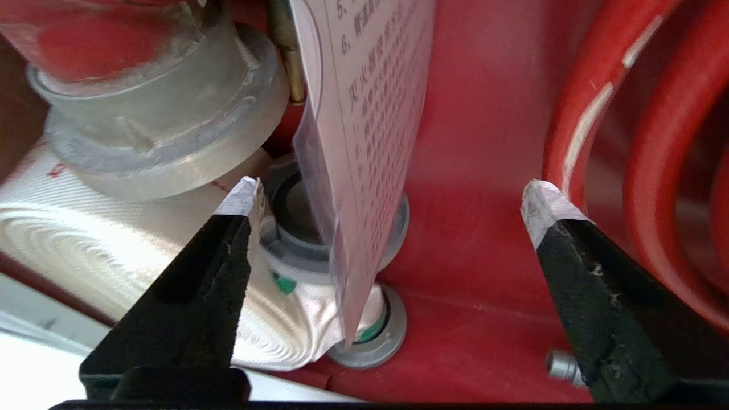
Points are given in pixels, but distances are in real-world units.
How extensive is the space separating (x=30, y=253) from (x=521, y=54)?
0.308 m

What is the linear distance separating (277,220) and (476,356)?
30.2 cm

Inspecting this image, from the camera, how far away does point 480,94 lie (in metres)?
0.212

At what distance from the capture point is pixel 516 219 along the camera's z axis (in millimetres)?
300

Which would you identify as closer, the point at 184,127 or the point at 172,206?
the point at 184,127

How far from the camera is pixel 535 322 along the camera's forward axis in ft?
1.406

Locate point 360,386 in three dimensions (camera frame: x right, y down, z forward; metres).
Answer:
(-0.004, 0.207, 0.413)

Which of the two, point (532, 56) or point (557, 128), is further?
point (532, 56)

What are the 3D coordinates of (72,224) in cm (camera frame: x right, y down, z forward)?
(-15.4, 1.3, 19.5)

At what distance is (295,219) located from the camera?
9.58 inches

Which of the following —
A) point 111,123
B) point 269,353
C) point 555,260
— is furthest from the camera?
point 269,353

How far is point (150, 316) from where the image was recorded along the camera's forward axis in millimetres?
73

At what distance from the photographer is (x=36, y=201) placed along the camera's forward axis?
0.198 m

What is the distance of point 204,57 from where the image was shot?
5.55 inches

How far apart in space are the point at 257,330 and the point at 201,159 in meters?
0.185

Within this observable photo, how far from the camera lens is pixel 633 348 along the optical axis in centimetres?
7.3

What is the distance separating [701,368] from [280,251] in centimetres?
19.8

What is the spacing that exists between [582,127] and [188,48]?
0.493 ft

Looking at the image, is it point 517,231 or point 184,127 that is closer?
point 184,127

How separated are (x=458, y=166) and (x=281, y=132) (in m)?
0.133

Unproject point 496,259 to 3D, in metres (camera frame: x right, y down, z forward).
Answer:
(0.127, 0.056, 0.357)

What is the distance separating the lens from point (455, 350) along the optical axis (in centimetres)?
42.5

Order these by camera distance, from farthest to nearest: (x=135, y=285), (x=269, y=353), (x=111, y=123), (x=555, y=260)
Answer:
1. (x=269, y=353)
2. (x=135, y=285)
3. (x=111, y=123)
4. (x=555, y=260)
